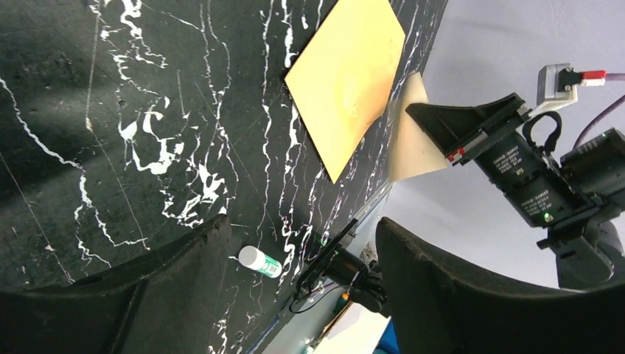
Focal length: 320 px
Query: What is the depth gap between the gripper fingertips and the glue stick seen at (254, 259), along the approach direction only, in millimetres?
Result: 53
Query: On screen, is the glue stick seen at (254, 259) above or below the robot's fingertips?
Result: below
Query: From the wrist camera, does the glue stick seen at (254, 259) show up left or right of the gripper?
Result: left
